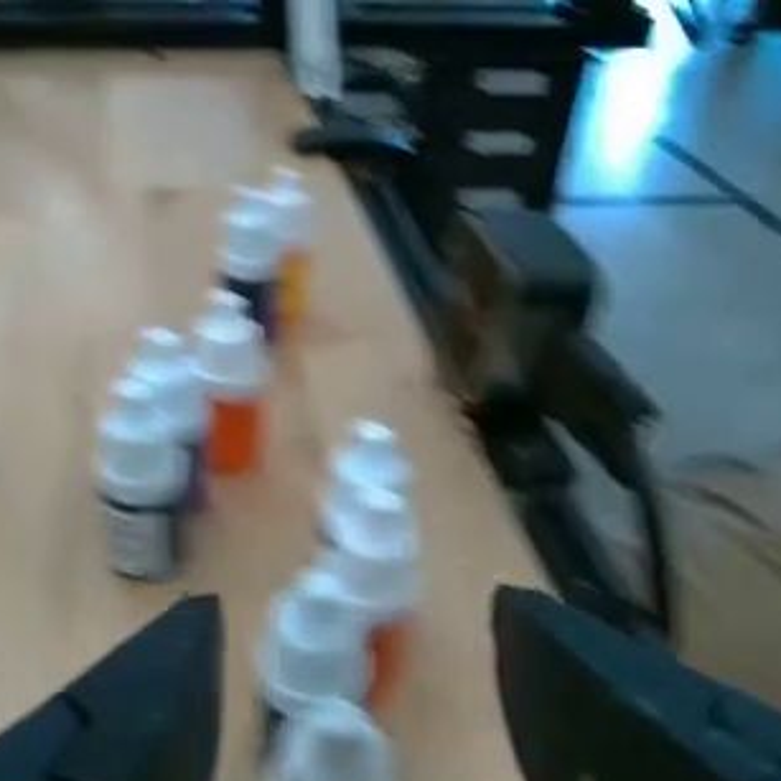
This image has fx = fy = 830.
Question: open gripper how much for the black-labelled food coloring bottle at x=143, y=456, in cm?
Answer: 1.9 cm

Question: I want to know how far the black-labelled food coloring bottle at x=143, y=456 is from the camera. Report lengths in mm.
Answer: 189 mm

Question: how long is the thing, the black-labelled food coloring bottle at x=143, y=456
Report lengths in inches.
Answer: 1.9 in

